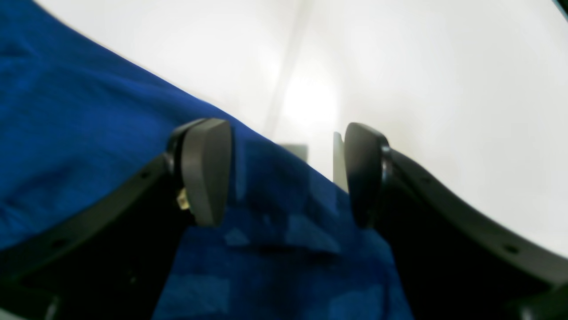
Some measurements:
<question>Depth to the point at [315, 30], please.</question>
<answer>12.5 cm</answer>
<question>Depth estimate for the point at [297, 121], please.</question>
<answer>12.9 cm</answer>
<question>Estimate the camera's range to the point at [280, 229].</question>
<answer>12.0 cm</answer>
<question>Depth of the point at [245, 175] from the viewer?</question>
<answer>11.8 cm</answer>
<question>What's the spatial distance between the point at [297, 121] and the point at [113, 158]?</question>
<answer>9.4 cm</answer>
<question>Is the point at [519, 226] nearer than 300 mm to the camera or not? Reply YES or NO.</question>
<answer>YES</answer>
